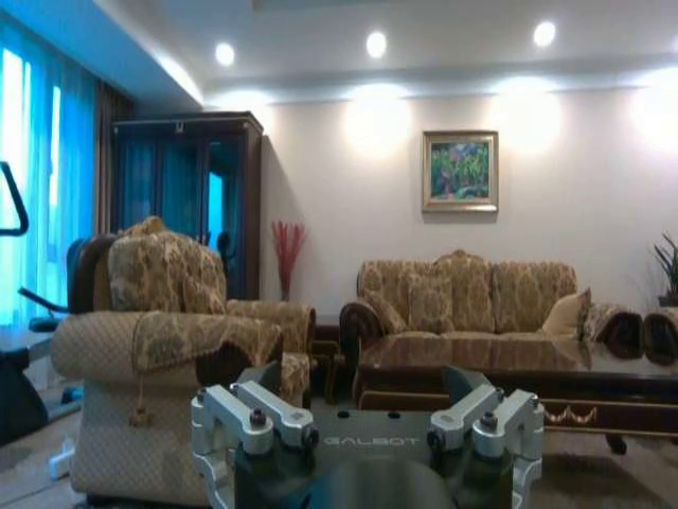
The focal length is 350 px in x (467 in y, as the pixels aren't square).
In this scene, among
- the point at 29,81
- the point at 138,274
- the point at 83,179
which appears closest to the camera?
the point at 138,274

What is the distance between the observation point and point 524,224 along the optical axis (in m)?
3.504

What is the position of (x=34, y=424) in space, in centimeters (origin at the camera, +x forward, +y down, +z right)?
(221.3, 82.3, -201.2)

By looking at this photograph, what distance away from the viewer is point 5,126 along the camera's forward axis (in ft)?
9.358

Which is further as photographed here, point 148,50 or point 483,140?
point 483,140

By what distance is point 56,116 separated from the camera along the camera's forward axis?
3.220 meters

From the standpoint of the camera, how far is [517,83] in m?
3.585

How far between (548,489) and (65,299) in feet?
13.606

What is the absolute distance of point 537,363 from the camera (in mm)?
1647

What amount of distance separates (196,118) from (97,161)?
1.126 metres

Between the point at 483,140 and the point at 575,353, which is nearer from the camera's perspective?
the point at 575,353

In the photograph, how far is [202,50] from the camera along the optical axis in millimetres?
3428

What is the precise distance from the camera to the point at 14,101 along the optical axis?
9.520ft

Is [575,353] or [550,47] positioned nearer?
[575,353]

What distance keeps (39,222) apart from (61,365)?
2.368 meters

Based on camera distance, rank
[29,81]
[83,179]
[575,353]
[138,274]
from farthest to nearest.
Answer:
1. [83,179]
2. [29,81]
3. [575,353]
4. [138,274]

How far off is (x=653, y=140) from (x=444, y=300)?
8.073 ft

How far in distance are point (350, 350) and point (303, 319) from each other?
62.4 cm

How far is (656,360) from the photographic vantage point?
1844 millimetres

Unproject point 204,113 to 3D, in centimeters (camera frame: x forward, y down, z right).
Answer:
(347.6, -108.0, -141.4)

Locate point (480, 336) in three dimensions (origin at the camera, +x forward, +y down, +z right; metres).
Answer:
(2.854, 0.503, 1.133)

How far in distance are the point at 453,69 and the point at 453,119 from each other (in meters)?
0.387

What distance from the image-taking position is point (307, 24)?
3096 mm
